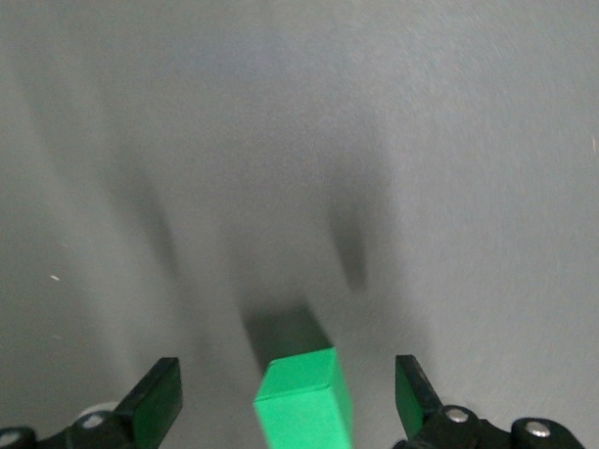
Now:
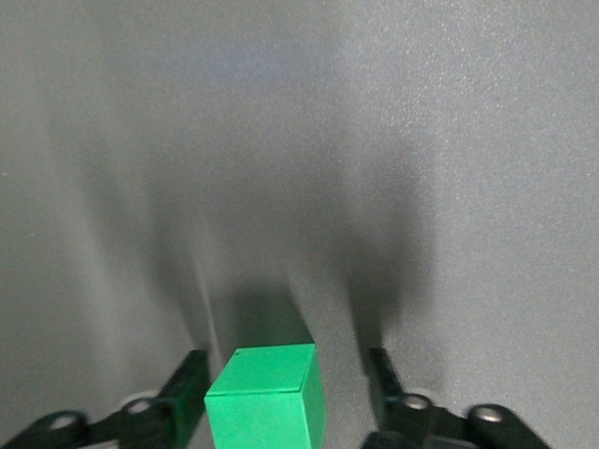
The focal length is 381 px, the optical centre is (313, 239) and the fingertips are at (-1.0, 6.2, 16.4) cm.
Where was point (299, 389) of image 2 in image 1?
[328, 386]
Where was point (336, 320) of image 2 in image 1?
[348, 325]
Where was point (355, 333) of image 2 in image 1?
[366, 334]
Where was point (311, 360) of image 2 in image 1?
[335, 361]
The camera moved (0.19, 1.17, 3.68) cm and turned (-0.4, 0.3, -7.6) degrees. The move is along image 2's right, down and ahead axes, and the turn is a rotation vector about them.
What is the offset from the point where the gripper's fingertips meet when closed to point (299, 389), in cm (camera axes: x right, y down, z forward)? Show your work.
Match in image 1: (328, 386)
Lens distortion: small
With the camera's turn undone = (328, 386) rotated by (0.4, -0.3, 7.6) degrees = (307, 384)
Disparity in x = 307 - 299 = 8 px, too small to triangulate
Estimated depth ≈ 12.0 cm
Right of the camera = (x - centre x) * depth / focal length = (299 - 313) * 12.0 / 381 = -0.4 cm
Down from the camera = (y - centre y) * depth / focal length = (389 - 239) * 12.0 / 381 = 4.7 cm
From the fingertips = (right, down, depth) - fingertips = (-0.4, 4.7, 12.0) - (-1.0, 6.2, 16.4) = (0.6, -1.5, -4.4) cm
If I closed now, would that point be between the fingertips? no
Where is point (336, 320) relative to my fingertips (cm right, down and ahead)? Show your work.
Match in image 1: (348, 325)
Lens distortion: small
With the camera's turn undone = (348, 325) rotated by (0.4, -0.3, 7.6) degrees = (334, 326)
Disparity in y = 326 - 320 = 6 px, too small to triangulate
Estimated depth ≈ 15.4 cm
Right of the camera = (x - centre x) * depth / focal length = (336 - 313) * 15.4 / 381 = 0.9 cm
Down from the camera = (y - centre y) * depth / focal length = (320 - 239) * 15.4 / 381 = 3.3 cm
From the fingertips = (right, down, depth) - fingertips = (0.9, 3.3, 15.4) - (-1.0, 6.2, 16.4) = (1.9, -2.9, -1.0) cm
If I closed now, would that point be between the fingertips? no
